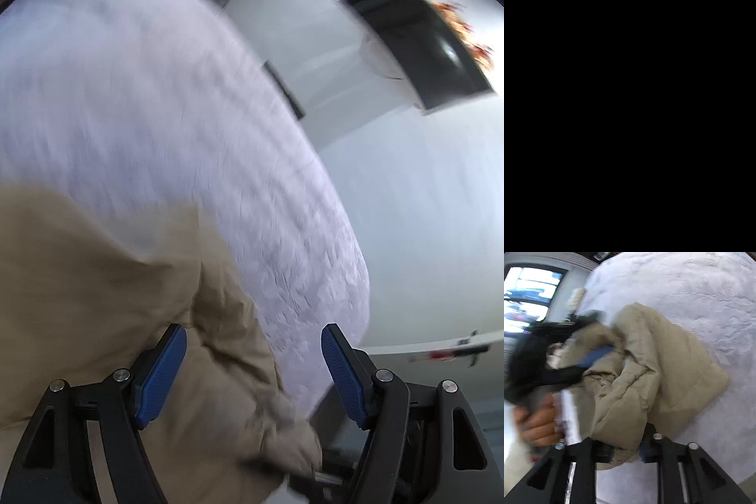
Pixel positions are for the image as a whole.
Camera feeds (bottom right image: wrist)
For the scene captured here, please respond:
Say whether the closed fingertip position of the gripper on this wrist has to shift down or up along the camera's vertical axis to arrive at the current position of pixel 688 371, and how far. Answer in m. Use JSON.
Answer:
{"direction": "up", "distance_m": 0.050}

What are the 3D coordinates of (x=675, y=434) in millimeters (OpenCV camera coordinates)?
(61, 74, 137)

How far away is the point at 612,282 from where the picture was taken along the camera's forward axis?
0.461 meters

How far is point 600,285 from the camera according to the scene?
603 millimetres

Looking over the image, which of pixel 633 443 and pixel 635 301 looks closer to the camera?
pixel 633 443

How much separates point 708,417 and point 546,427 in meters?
0.192

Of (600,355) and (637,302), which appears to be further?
(637,302)

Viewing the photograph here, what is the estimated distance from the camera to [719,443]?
9.0 cm

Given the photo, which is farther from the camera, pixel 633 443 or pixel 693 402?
pixel 693 402

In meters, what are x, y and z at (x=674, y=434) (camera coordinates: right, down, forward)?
(0.060, 0.074, 0.137)

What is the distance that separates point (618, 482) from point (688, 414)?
0.293 m

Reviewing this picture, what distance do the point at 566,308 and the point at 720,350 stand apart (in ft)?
6.418

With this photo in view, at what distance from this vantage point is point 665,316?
21.3cm

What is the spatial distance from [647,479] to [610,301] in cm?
60.5

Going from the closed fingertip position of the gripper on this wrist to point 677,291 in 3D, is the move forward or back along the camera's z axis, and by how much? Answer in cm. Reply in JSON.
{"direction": "forward", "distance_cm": 6.0}

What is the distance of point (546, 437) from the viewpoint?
10.4 cm

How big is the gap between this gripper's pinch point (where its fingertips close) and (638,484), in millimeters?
198

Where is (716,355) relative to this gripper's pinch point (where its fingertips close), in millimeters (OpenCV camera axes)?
(125, -75, 5)

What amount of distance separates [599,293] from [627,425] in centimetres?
75.7

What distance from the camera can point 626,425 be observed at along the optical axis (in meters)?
0.080

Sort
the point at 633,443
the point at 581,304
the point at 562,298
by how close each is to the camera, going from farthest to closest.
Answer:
1. the point at 562,298
2. the point at 581,304
3. the point at 633,443

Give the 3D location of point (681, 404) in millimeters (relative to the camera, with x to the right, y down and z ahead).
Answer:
(60, 30, 126)

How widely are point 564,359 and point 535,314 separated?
7.115 ft

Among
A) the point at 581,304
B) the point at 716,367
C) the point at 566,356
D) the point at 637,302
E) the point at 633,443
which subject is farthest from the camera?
the point at 581,304

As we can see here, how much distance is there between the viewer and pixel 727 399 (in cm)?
9.8

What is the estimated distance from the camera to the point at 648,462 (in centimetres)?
6.9

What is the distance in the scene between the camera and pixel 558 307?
1.323 m
